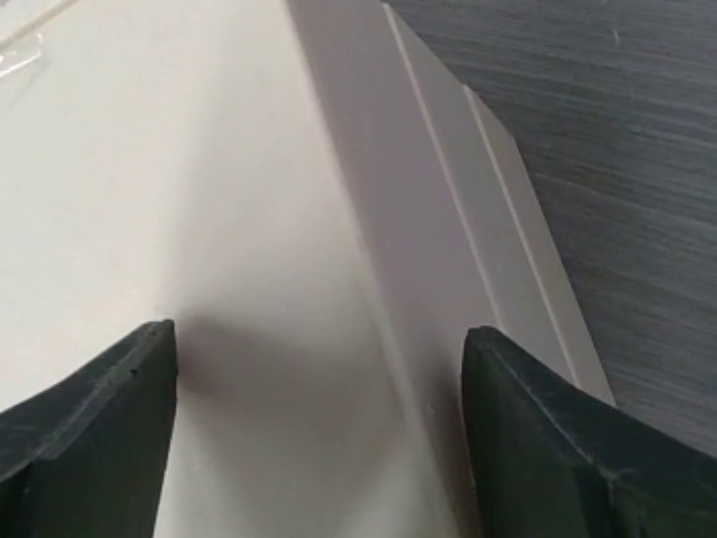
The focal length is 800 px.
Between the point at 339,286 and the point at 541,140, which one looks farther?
the point at 541,140

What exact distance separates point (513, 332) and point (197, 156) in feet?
0.328

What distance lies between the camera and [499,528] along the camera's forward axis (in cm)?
11.9

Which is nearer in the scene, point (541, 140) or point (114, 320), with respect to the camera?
point (114, 320)

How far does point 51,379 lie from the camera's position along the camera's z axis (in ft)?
0.536

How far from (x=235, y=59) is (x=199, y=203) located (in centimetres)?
2.9

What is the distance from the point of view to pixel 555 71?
14.31 inches

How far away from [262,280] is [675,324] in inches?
9.55

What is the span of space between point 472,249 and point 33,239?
106 millimetres

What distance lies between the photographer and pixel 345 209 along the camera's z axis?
0.140 m

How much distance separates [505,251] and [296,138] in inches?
4.46

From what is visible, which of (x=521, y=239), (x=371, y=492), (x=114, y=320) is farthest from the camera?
(x=521, y=239)

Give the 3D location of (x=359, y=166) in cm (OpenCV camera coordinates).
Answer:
(0.0, -1.9, 14.9)

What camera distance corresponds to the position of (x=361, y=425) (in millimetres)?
135

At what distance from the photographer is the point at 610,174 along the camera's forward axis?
0.351 m

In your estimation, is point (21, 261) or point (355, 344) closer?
point (355, 344)

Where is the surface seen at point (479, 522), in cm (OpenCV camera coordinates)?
(2.0, 4.2, 13.3)

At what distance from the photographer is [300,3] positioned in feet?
0.504

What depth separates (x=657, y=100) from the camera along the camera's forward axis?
345mm

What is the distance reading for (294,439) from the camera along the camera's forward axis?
5.50 inches

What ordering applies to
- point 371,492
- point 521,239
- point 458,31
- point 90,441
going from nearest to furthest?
1. point 90,441
2. point 371,492
3. point 521,239
4. point 458,31

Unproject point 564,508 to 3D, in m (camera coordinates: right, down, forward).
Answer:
(0.022, 0.025, 0.086)

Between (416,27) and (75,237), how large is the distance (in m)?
0.270
